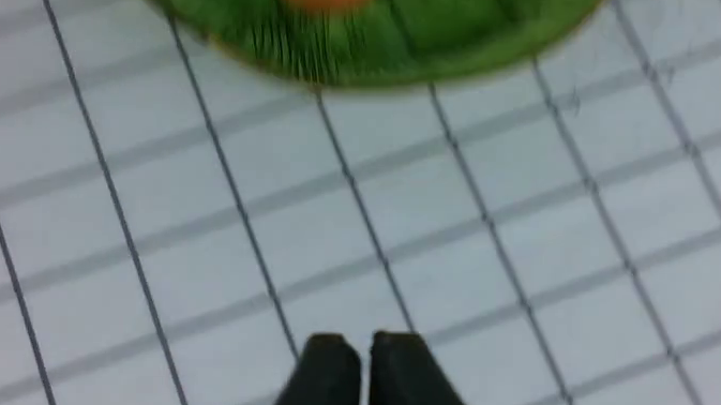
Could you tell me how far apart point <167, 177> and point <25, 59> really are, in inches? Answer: 3.4
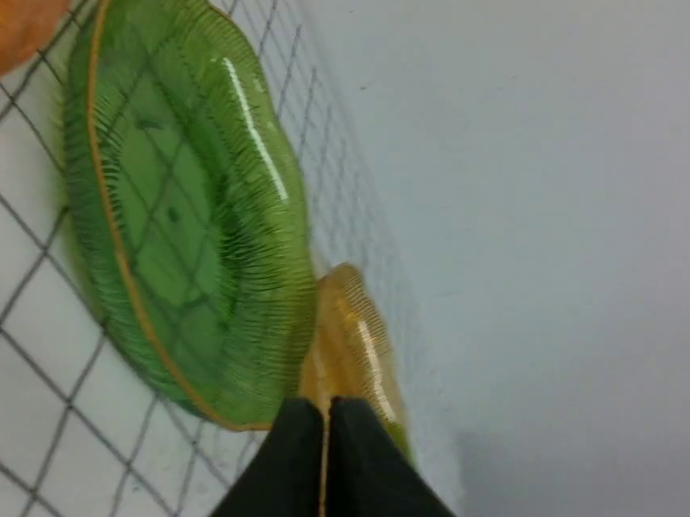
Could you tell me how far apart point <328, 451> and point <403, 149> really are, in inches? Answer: 31.0
